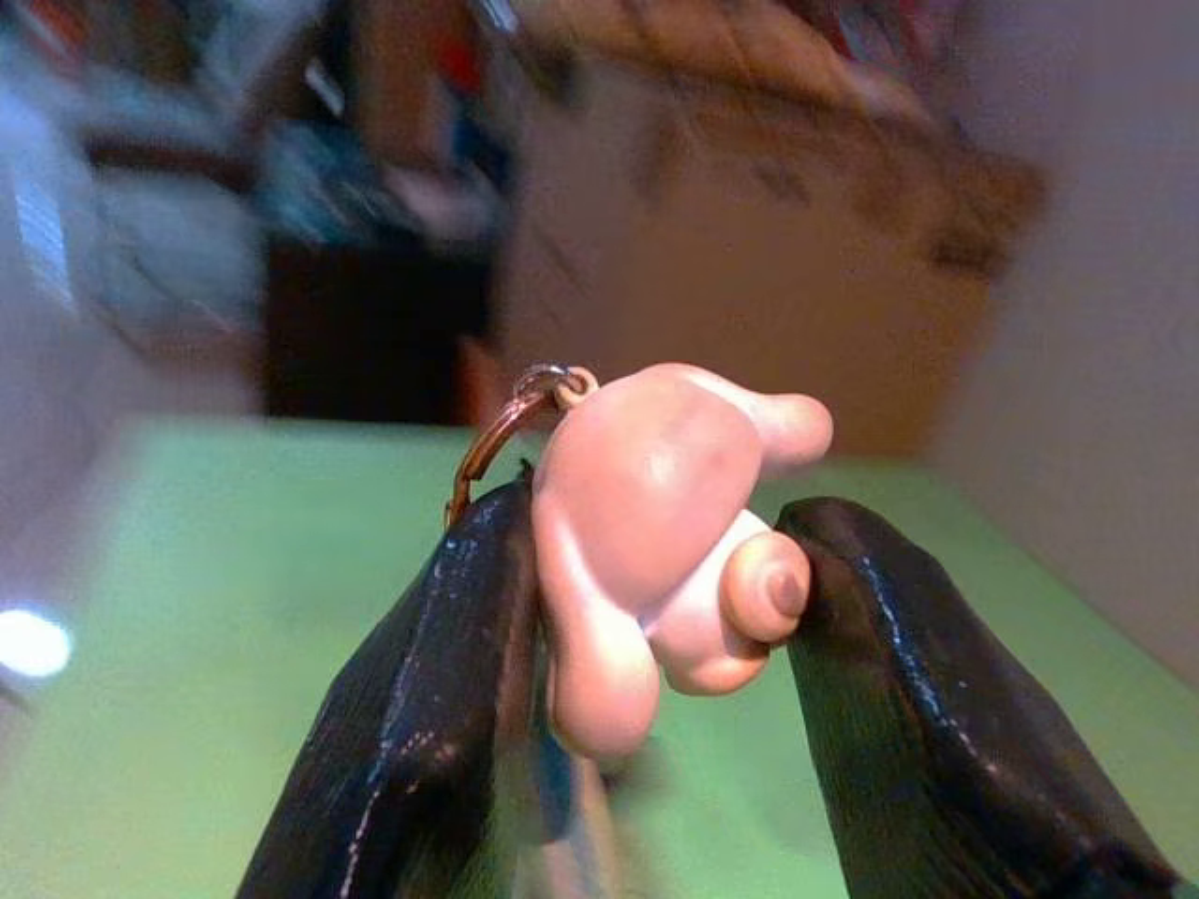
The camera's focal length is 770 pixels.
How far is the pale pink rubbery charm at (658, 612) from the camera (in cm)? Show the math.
Real size ≈ 4.4 cm
Endpoints: (639, 744), (696, 370)
Apparent size = sqrt((696 - 639)^2 + (744 - 370)^2) = 378 px
Distance = focal length * real size / apparent size = 770 * 4.4 / 378 = 9.0 cm
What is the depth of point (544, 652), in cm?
8.6
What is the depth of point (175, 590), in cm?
35.5
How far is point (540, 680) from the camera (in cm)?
8.5
